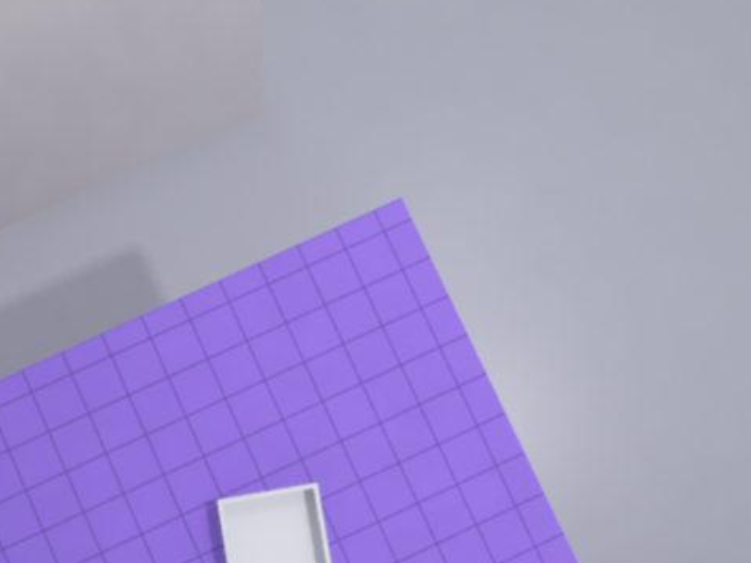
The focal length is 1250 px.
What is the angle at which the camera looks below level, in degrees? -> 81 deg
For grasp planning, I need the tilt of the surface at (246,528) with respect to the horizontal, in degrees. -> 0 deg
